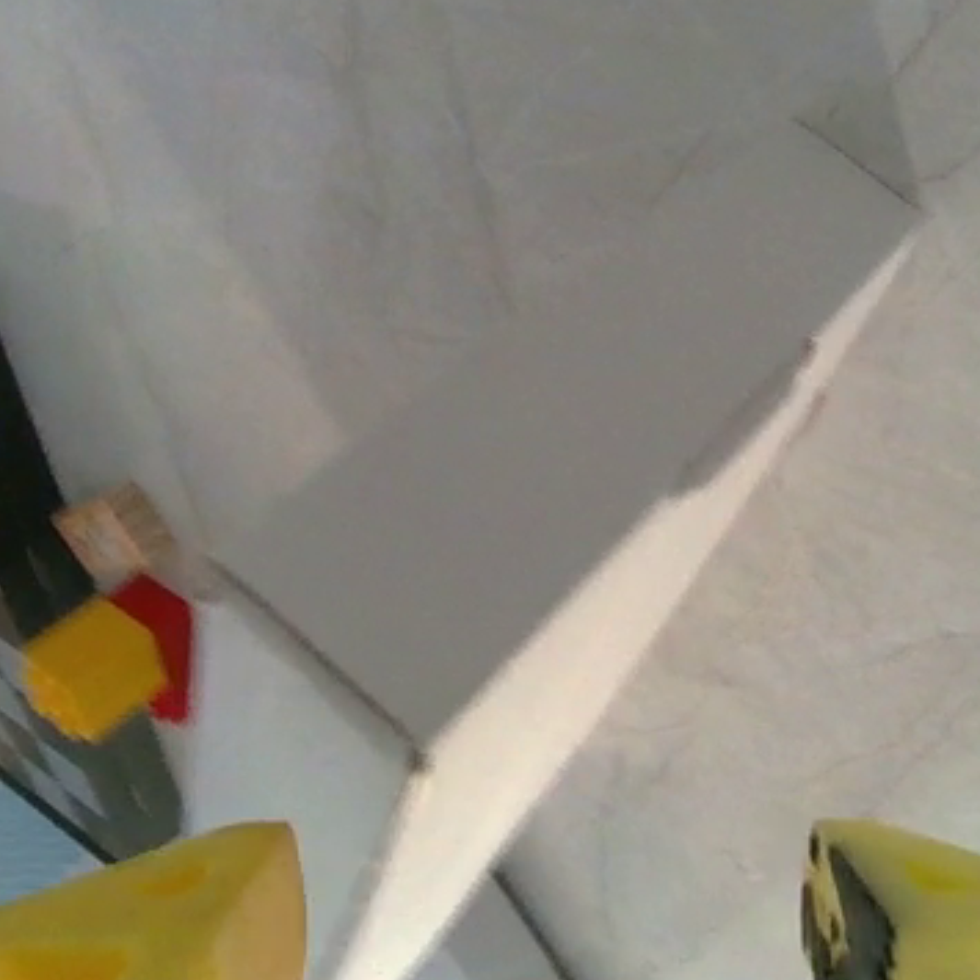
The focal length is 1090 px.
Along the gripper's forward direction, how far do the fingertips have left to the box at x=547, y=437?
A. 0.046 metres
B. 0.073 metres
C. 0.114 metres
A.

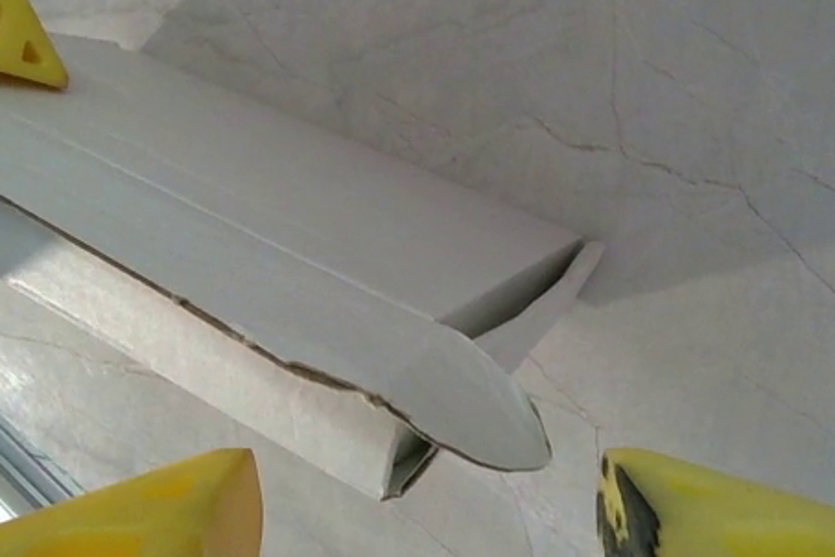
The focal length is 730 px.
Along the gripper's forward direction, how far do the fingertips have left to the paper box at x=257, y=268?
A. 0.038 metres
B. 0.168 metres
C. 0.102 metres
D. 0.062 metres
A.

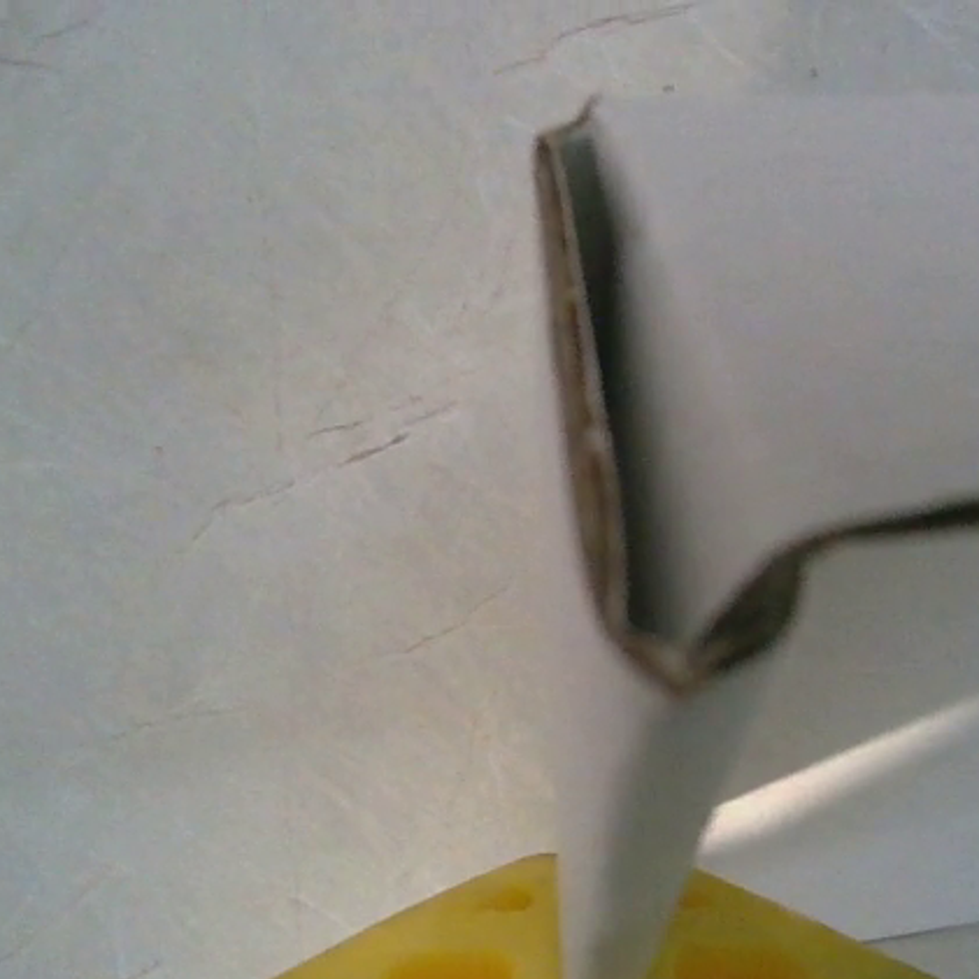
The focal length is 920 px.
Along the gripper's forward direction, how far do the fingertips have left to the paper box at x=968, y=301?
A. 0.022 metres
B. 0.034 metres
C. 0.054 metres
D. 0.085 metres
C.

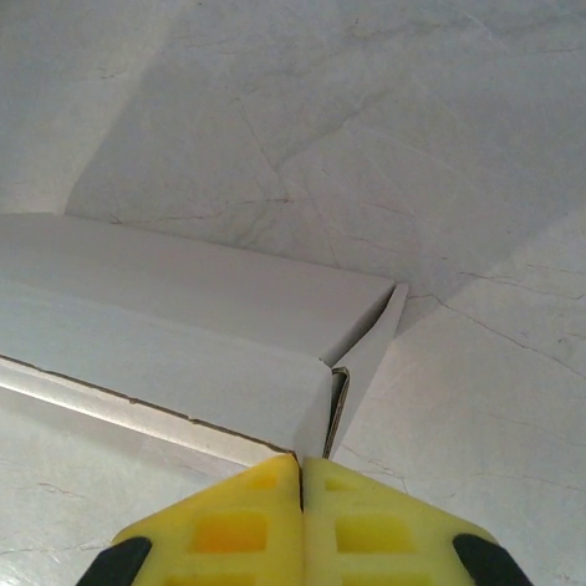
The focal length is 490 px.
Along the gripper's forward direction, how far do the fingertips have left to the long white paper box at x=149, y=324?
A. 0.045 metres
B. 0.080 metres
A.

